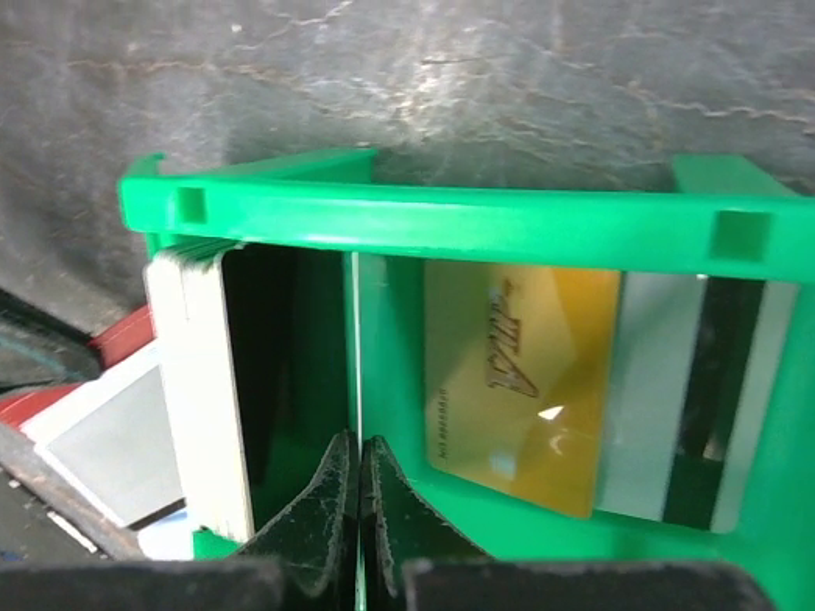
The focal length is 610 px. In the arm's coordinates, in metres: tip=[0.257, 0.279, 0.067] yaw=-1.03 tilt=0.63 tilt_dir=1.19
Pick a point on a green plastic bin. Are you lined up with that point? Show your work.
Green plastic bin: pixel (733, 222)
Where the gripper would land if lowered straight down: (405, 396)
Error right in the picture ≈ 0.066 m
Error up in the picture ≈ 0.062 m
Picture right, in the arm's axes = (cos(yaw), sin(yaw)) = (cos(-1.03), sin(-1.03)) = (0.515, -0.857)
Picture up, in the arm's axes = (-sin(yaw), cos(yaw)) = (0.857, 0.515)
Move = error right × picture right + error up × picture up = 0.066 × (0.515, -0.857) + 0.062 × (0.857, 0.515) = (0.087, -0.025) m
New position = tip + move = (0.257, 0.279) + (0.087, -0.025) = (0.344, 0.254) m
Distance to move = √(0.087² + (-0.025)²) = 0.091 m
Lined up (within 0.02 m)? 0.091 ≥ 0.02, so no
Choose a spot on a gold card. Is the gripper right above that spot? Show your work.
Gold card: pixel (518, 334)
Where the gripper would land if lowered straight down: (405, 396)
Error right in the picture ≈ 0.030 m
Error up in the picture ≈ 0.021 m
Picture right, in the arm's axes = (cos(yaw), sin(yaw)) = (cos(-1.03), sin(-1.03)) = (0.515, -0.857)
Picture up, in the arm's axes = (-sin(yaw), cos(yaw)) = (0.857, 0.515)
Move = error right × picture right + error up × picture up = 0.030 × (0.515, -0.857) + 0.021 × (0.857, 0.515) = (0.033, -0.015) m
New position = tip + move = (0.257, 0.279) + (0.033, -0.015) = (0.290, 0.264) m
Distance to move = √(0.033² + (-0.015)²) = 0.036 m
Lined up (within 0.02 m)? 0.036 ≥ 0.02, so no
